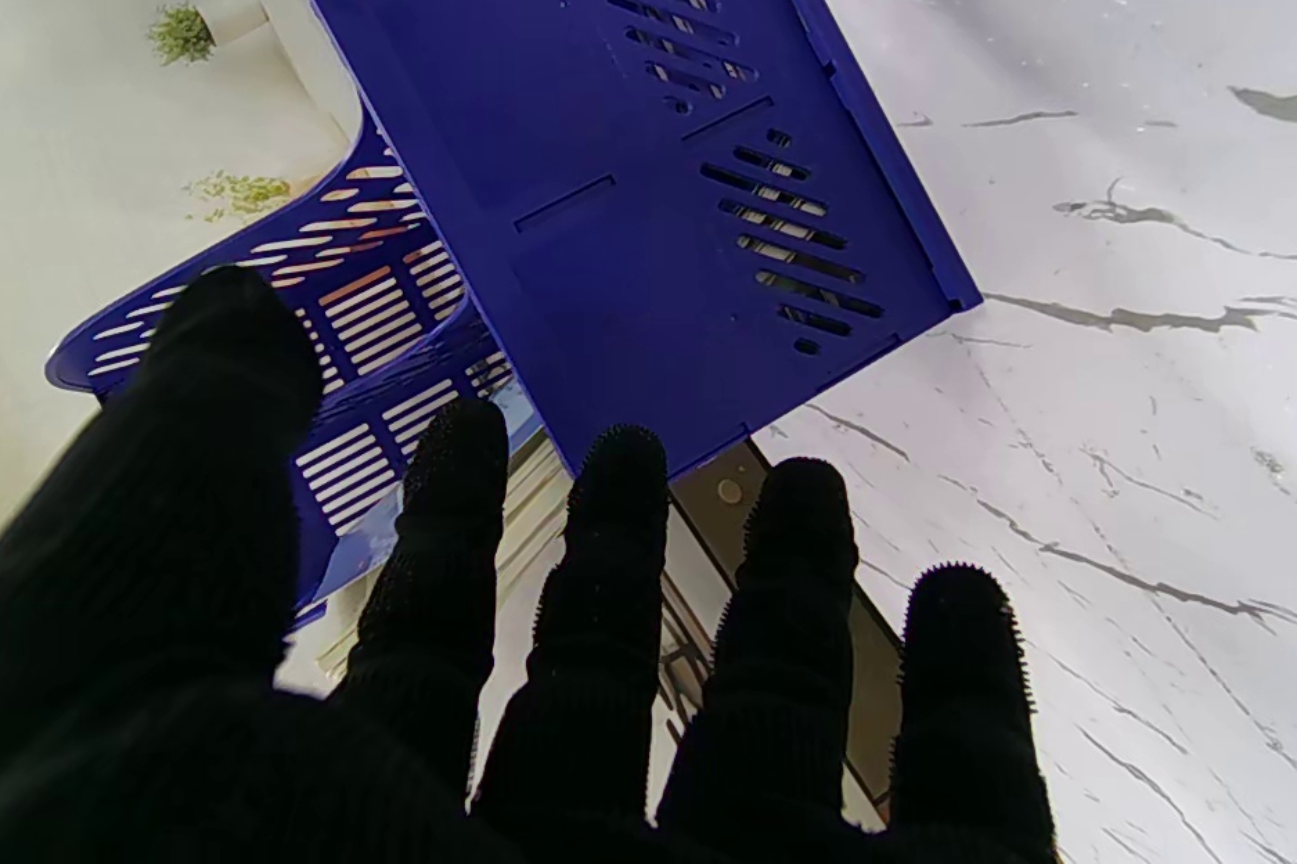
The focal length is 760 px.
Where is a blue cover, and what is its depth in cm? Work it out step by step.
Location: (615, 90)
Endpoints: (453, 256), (845, 44)
Size in pixels = √((845 - 453)² + (256 - 44)²) = 446 px
True size ≈ 12.5 cm
Distance from the camera = focal length × true size / size in pixels = 760 × 12.5 / 446 = 21.3 cm
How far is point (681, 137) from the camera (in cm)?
20.8
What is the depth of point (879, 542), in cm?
34.5
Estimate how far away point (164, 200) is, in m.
0.745
